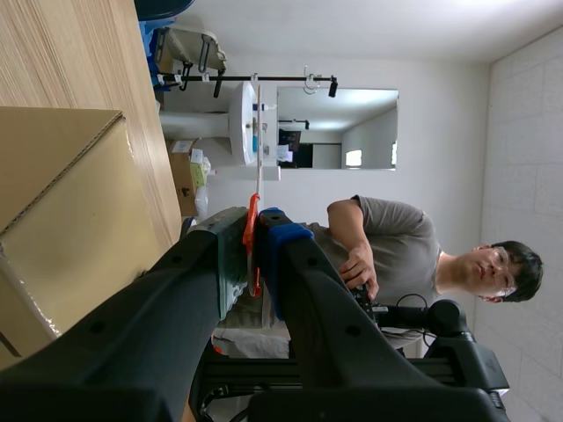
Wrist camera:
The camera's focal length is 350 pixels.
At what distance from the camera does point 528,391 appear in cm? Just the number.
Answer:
205
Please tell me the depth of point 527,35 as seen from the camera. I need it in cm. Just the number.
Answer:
189
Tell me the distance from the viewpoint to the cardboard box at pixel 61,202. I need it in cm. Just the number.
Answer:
13
